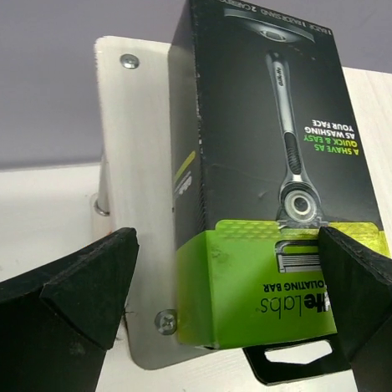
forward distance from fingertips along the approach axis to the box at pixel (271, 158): 2.9 centimeters
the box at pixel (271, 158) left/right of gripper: Right
